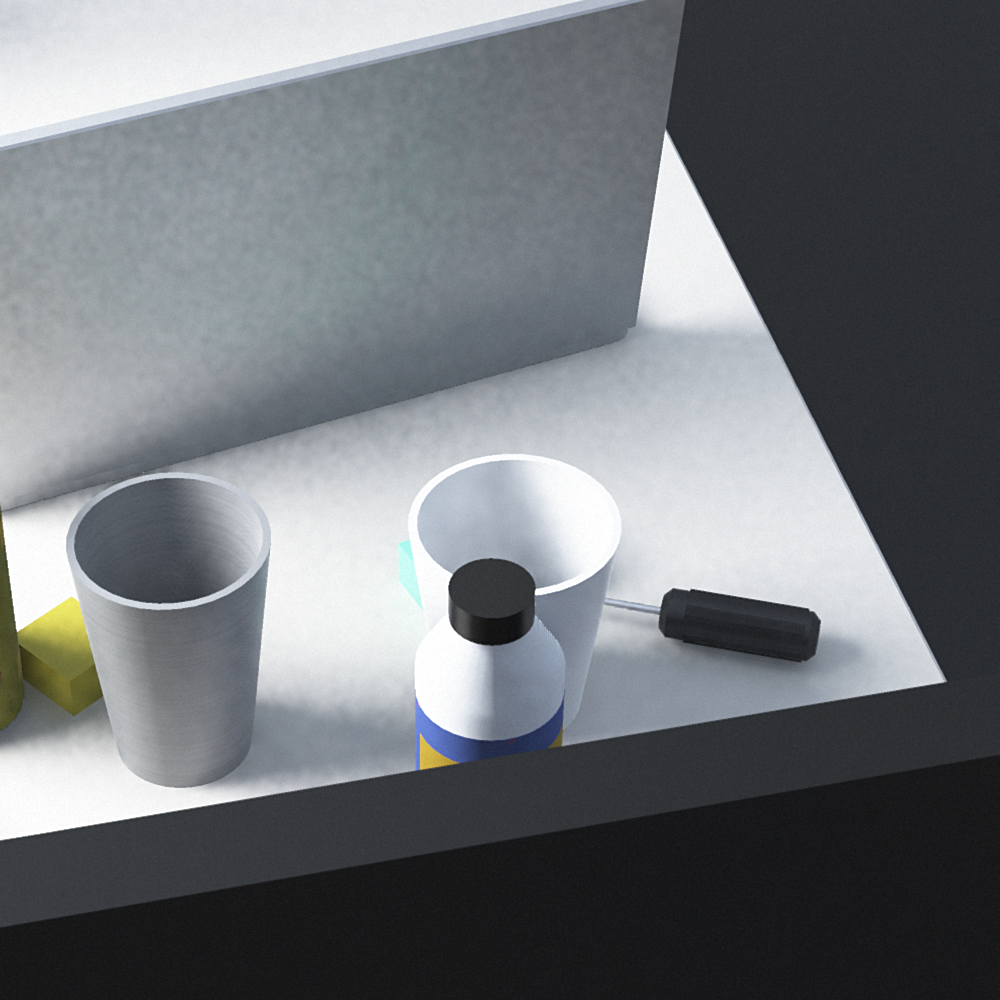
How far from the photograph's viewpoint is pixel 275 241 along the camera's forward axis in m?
1.14

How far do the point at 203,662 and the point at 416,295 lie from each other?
235 mm

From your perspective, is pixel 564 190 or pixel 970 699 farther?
pixel 564 190

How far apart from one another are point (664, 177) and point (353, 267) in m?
0.26

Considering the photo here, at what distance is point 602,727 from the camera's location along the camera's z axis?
3.613ft

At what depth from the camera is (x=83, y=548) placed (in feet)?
3.40

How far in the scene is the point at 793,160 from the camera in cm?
287.1

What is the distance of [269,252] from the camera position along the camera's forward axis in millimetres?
1143

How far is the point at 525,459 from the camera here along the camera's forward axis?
108.2 cm

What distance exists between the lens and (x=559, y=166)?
3.865 ft

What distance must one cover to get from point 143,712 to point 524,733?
144 mm

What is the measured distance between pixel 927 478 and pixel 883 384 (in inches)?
5.18

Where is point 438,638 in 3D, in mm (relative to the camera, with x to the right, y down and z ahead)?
(-21, 48, 1000)

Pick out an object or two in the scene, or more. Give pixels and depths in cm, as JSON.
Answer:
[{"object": "block", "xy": [60, 657], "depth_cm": 109.8}, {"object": "screwdriver", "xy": [734, 623], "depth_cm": 111.9}]

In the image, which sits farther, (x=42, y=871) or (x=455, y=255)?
(x=455, y=255)

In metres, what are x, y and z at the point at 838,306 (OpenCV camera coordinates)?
(0.315, -0.180, 2.693)

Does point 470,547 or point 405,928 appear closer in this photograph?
point 405,928

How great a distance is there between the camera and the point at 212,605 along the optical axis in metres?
1.00
